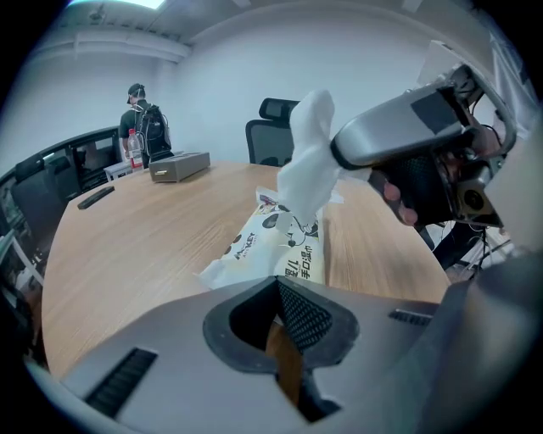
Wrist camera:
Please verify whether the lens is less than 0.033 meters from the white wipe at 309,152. no
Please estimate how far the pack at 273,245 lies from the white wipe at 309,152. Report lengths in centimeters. approximately 8.9 centimeters
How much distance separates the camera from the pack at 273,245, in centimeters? approximately 12.3 centimeters
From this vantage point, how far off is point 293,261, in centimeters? approximately 12.4 centimeters
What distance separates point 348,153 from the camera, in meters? approximately 0.056 meters
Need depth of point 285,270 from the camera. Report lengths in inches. approximately 4.6 inches
